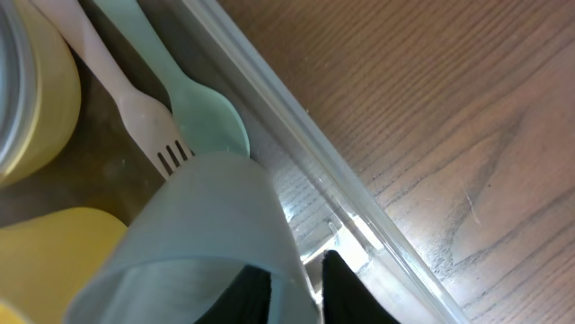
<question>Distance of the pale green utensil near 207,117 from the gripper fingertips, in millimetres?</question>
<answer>102 millimetres</answer>
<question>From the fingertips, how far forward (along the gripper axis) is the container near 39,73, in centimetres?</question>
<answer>5 centimetres</answer>
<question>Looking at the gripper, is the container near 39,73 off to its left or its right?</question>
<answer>left</answer>
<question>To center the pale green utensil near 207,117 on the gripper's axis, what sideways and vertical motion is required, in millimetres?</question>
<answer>46 millimetres left; 23 millimetres up</answer>
